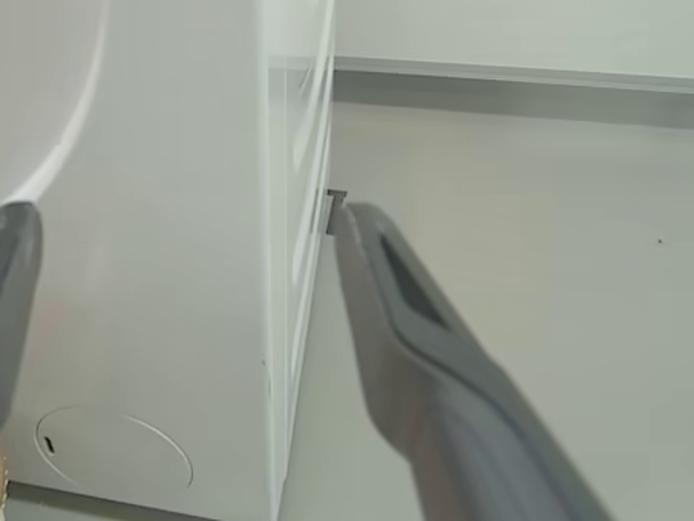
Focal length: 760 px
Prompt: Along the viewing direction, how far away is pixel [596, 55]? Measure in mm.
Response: Roughly 925 mm.

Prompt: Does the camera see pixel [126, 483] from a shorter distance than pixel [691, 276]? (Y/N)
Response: Y.

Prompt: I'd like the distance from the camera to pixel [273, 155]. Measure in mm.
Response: Roughly 338 mm.

